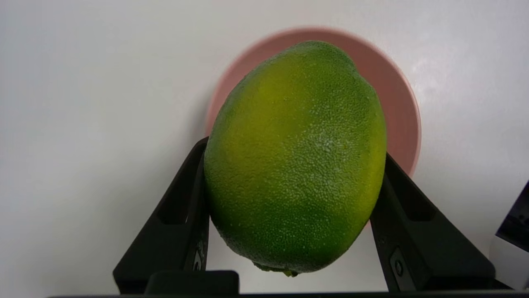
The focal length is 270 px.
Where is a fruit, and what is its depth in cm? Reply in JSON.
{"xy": [294, 155], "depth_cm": 8.1}
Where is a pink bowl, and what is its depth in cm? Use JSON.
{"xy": [377, 67], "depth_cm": 19.2}
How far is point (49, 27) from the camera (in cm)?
27.4
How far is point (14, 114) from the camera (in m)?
0.282
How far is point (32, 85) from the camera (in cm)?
27.9
